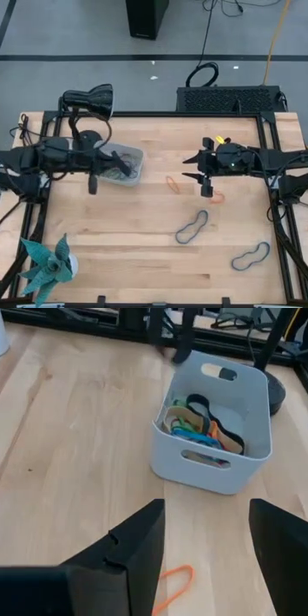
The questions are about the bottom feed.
<question>left or right for the bin @ (x=214, y=425)
Tell me briefly.</question>
<answer>Confirmed: right.</answer>
<question>How far forward along the approach axis does the bin @ (x=214, y=425) sit relative to the gripper's fingertips? Roughly is fine. Tell me briefly.</question>
<answer>Looks like 307 millimeters.</answer>
